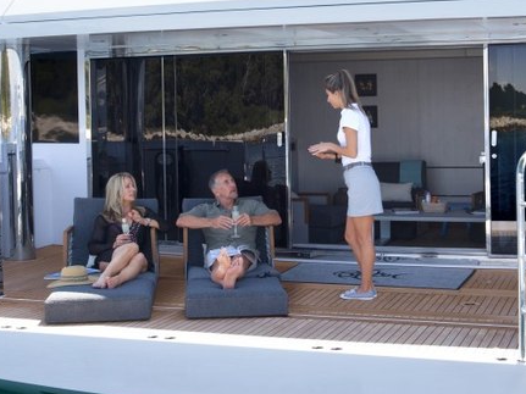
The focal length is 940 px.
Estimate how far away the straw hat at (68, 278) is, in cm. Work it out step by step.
Endpoints: (45, 278), (97, 273)
Real size ~ 35.1 cm
Size in pixels = sqrt((97 - 45)**2 + (278 - 273)**2) = 52 px
Distance from the camera = focal length * real size / size in pixels = 940 * 35.1 / 52 = 634.5 cm
